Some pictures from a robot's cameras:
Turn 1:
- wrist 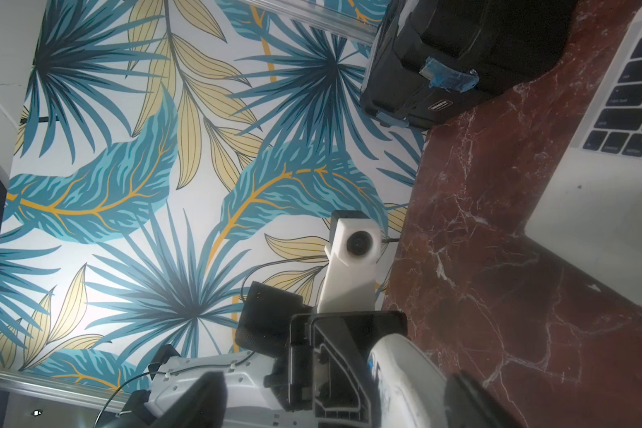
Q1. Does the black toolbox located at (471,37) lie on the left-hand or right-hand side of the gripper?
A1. Measured against the claw, the black toolbox located at (471,37) lies right.

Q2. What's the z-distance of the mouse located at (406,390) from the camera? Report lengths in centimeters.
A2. The distance from the camera to the mouse located at (406,390) is 11.4 cm.

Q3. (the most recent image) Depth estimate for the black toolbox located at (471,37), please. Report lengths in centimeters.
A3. The camera depth at the black toolbox located at (471,37) is 32.0 cm.

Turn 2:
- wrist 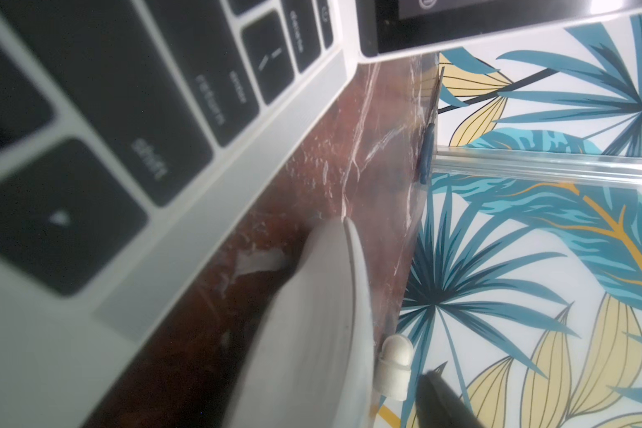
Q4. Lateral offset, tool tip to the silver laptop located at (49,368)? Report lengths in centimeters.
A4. Laterally, the silver laptop located at (49,368) lies away from the gripper tips by 4.2 cm left.

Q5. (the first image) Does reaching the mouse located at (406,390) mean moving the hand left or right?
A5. Compared with the jaws, the mouse located at (406,390) is off to the right.

